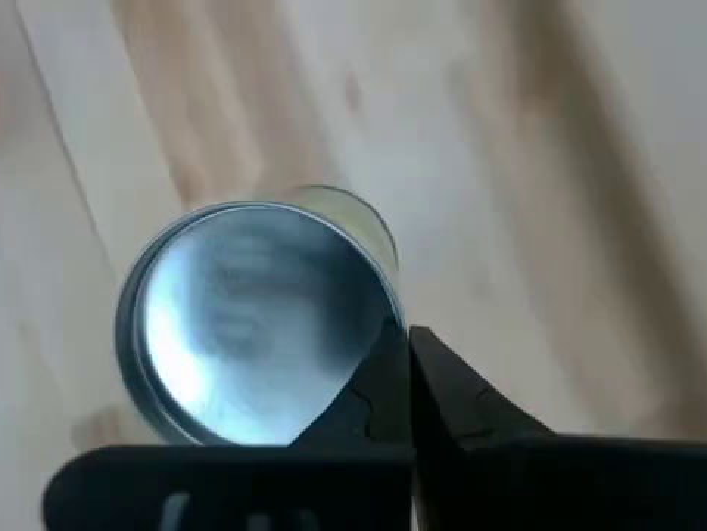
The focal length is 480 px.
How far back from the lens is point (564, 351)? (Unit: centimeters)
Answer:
around 25.0 centimeters
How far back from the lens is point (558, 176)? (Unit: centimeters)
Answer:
around 26.0 centimeters
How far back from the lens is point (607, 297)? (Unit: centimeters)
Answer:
around 25.5 centimeters
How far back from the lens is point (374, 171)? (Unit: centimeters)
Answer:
around 25.2 centimeters
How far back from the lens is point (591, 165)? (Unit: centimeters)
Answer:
around 26.2 centimeters
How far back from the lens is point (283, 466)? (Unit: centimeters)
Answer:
around 3.4 centimeters
